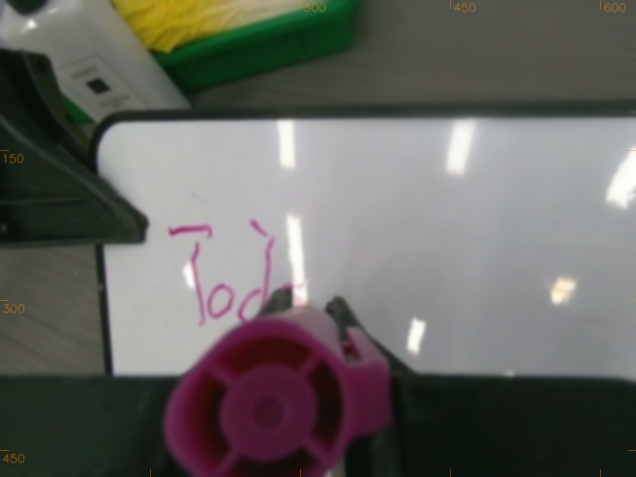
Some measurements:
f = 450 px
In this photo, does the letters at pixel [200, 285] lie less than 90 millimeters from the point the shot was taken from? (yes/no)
no
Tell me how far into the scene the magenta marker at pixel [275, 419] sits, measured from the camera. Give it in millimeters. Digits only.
44
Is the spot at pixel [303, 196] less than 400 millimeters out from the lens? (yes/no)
yes
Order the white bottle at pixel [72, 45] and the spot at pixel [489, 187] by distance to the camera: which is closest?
spot at pixel [489, 187]
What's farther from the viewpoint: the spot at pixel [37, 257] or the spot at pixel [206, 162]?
spot at pixel [37, 257]
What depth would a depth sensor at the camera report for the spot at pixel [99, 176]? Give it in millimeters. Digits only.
242
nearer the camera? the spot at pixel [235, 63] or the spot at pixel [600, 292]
spot at pixel [600, 292]
